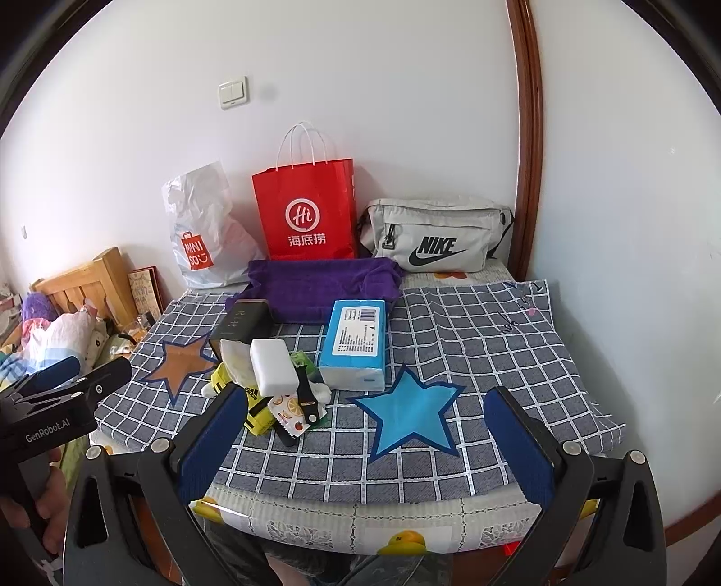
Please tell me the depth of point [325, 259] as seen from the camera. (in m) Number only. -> 0.688
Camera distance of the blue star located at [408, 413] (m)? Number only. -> 0.358
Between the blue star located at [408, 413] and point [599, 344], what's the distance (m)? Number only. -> 0.455
